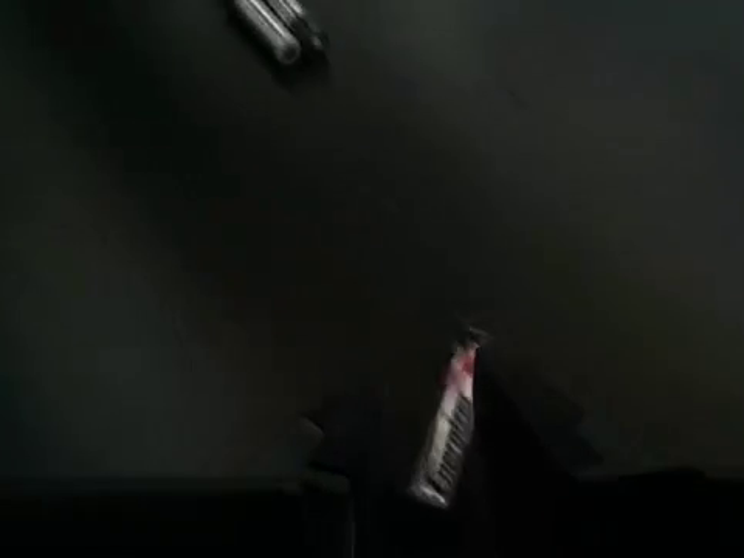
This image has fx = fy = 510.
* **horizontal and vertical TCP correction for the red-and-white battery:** 0.007 m right; 0.022 m down.
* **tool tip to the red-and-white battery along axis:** 0.009 m.
